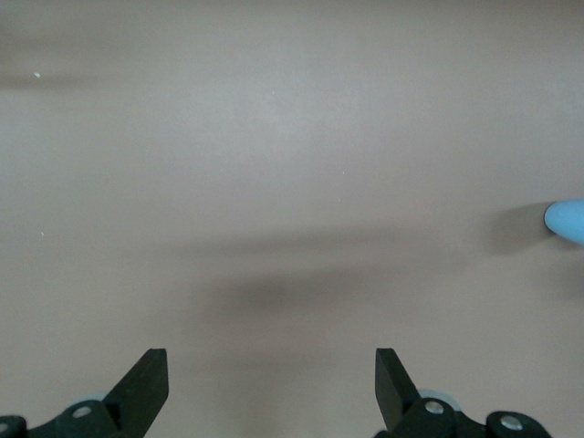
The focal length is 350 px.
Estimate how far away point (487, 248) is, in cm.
60.9
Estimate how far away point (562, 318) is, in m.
0.637
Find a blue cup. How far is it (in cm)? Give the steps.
Position in the image: (567, 219)
Edges: (563, 201), (563, 238)
Apparent span = 238 - 201 = 37 px
Real span: about 6.1 cm
Depth = focal length * real span / apparent span = 350 * 6.1 / 37 = 57.7 cm
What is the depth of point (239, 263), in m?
0.595
